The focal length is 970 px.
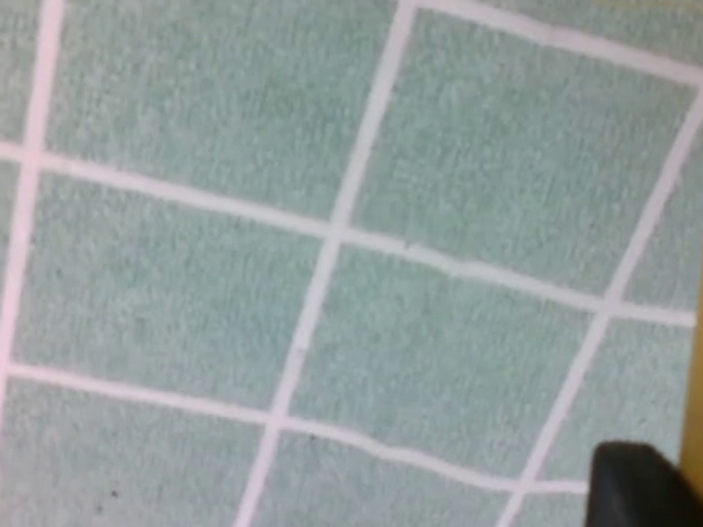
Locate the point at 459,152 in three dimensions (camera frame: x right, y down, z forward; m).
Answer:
(0.017, -0.018, 0.152)

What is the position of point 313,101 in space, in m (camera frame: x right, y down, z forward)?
(-0.006, -0.025, 0.147)

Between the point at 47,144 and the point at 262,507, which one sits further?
the point at 262,507

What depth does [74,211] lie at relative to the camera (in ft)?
0.507

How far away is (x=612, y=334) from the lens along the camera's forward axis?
17.0 cm

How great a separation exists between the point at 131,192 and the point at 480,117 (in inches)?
2.20

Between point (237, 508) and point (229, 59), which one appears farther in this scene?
point (237, 508)

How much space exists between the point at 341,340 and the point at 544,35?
0.061 metres

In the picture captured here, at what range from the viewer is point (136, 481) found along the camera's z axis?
0.592ft

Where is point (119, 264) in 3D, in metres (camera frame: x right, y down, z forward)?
(-0.038, 0.000, 0.159)

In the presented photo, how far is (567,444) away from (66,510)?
94 millimetres

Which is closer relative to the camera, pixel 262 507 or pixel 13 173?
pixel 13 173

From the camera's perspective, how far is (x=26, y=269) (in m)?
0.159

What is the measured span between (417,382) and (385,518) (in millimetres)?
32

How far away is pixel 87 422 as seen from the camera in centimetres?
17.4

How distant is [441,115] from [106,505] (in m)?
0.097

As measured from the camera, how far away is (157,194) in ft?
0.504

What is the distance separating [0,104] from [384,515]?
4.00 inches

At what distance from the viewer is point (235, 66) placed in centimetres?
14.4

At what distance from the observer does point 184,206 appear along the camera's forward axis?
155 millimetres

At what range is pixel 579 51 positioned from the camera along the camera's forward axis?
0.146m
